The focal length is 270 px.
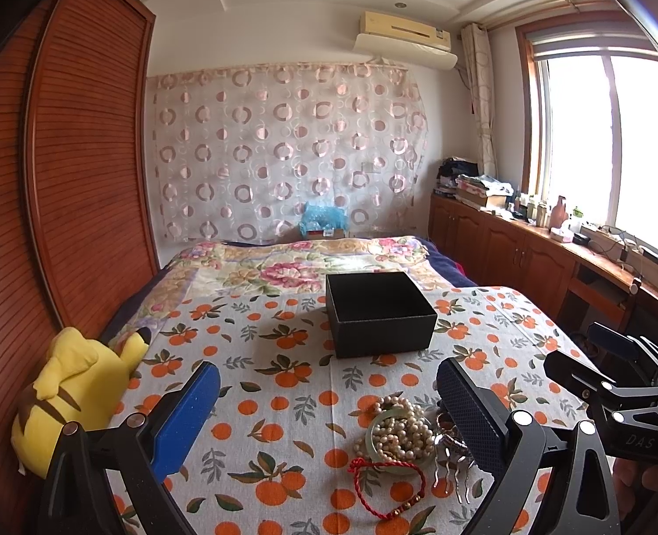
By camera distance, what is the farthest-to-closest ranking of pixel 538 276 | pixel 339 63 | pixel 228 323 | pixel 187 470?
pixel 339 63
pixel 538 276
pixel 228 323
pixel 187 470

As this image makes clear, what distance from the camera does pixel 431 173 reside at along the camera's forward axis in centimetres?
220.2

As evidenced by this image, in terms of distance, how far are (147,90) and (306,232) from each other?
1.887m

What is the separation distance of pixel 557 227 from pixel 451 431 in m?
1.630

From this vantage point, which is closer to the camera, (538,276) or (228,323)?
(228,323)

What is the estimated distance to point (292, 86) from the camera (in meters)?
1.762

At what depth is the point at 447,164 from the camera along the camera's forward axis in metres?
2.067

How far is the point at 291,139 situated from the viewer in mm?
1938

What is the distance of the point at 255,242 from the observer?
7.204 ft

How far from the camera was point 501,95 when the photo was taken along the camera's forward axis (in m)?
1.566

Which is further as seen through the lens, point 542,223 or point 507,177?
point 507,177

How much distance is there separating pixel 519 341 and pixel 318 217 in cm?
194.6

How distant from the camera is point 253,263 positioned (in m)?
1.334

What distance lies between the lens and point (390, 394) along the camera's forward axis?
0.885 ft

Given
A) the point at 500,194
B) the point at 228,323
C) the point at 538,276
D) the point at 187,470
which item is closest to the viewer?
the point at 187,470

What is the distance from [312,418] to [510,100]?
246.6 cm

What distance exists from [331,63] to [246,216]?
1.456 metres

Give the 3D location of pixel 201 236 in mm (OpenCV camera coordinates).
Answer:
(-1065, -271, 2088)

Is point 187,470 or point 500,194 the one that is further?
point 500,194

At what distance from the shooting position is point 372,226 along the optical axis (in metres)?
2.272

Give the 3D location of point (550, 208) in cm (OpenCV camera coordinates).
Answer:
(144.4, -42.1, 130.3)

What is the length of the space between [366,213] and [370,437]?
84.54 inches

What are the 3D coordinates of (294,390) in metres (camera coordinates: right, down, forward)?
(-0.038, 0.134, 0.275)
